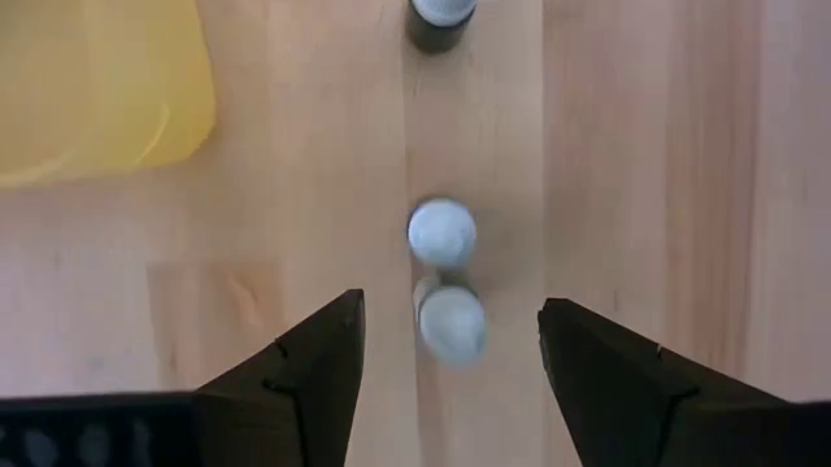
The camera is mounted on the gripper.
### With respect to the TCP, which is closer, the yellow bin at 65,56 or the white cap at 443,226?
white cap

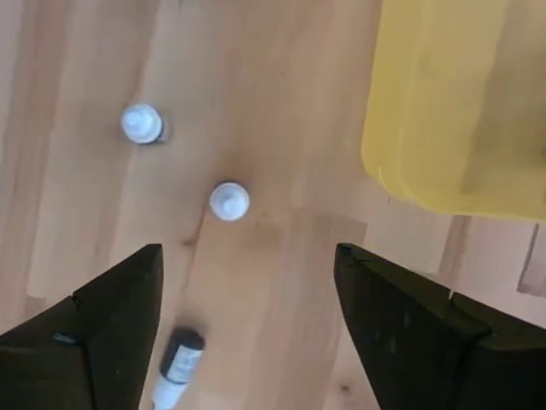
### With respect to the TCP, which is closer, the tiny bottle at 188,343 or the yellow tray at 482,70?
tiny bottle

